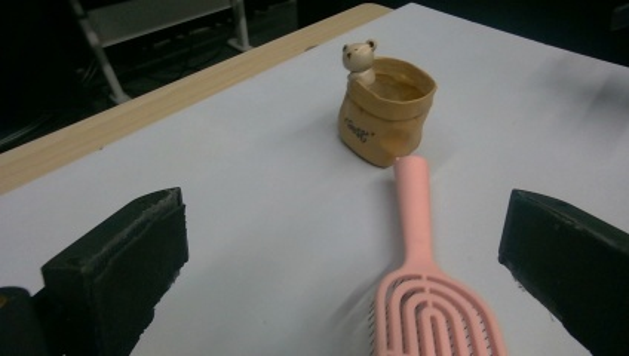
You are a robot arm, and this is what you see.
Compare the depth of the hairbrush and the cup; which is closer to the camera?
Answer:
hairbrush
Could you tell me whether the cup would fit into a gap 40 millimeters wide? (yes/no)
Answer:
no
